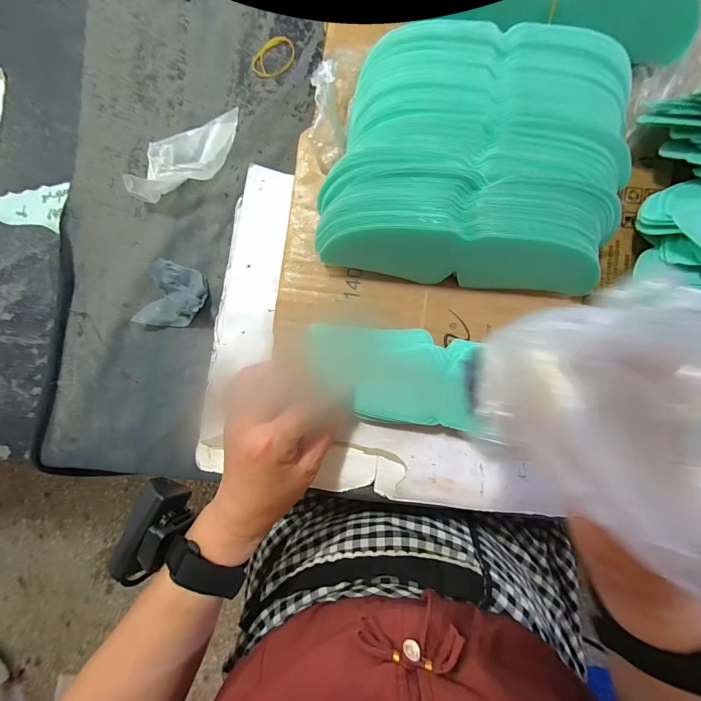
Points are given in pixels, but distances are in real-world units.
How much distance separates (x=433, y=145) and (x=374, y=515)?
361 mm

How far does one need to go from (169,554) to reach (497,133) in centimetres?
41.9

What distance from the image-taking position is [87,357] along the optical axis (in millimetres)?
302

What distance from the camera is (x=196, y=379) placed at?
31.6cm

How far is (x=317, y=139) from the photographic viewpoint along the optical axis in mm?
283

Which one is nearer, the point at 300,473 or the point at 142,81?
the point at 300,473

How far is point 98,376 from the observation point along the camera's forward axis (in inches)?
11.90

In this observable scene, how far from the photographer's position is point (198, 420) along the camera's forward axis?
31.1 cm

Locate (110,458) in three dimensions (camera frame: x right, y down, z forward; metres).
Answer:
(-0.230, 0.104, 0.306)

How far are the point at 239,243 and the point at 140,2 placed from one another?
0.277m

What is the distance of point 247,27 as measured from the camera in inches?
12.79

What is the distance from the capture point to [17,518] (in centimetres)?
101.6

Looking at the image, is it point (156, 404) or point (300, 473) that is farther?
point (156, 404)

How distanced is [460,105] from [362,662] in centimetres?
40.8

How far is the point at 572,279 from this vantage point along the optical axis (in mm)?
261

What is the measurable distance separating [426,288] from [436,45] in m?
0.199

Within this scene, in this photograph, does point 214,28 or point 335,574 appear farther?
point 214,28

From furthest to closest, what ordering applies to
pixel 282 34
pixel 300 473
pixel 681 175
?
pixel 282 34 > pixel 681 175 > pixel 300 473

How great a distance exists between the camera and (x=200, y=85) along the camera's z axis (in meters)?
0.330

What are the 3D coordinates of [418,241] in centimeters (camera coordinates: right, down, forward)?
(6.0, -9.6, 28.1)

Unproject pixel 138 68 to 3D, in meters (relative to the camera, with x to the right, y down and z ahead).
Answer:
(-0.220, -0.293, 0.332)

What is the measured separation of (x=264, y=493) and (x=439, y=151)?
0.987 ft

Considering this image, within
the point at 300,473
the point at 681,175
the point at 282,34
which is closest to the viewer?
the point at 300,473
